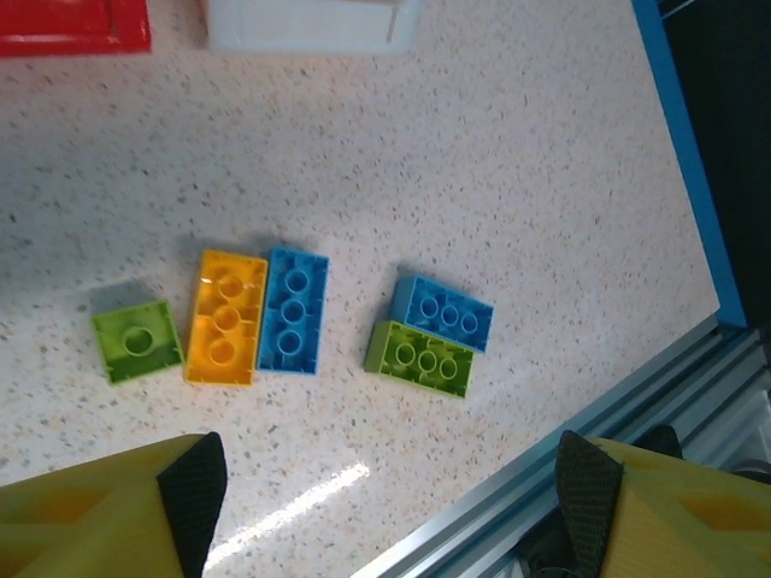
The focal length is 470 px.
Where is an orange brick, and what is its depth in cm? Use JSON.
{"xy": [227, 317], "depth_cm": 22.9}
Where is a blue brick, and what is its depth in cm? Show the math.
Pixel: (294, 310)
Edges: (286, 372), (299, 250)
Size in pixels = √((299 - 286)² + (372 - 250)²) = 123 px
True size ≈ 6.4 cm
Depth = focal length · true size / size in pixels = 470 · 6.4 / 123 = 24.5 cm
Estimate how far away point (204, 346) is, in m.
0.222
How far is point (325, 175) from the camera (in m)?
0.285
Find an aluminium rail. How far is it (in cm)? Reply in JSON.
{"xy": [578, 408], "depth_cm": 37.2}
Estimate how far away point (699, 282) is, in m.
0.481
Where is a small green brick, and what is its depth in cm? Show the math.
Pixel: (136, 342)
Edges: (127, 306), (147, 373)
Size in pixels = √((147 - 127)² + (373 - 306)²) = 70 px
True size ≈ 3.1 cm
Depth = focal length · true size / size in pixels = 470 · 3.1 / 70 = 20.8 cm
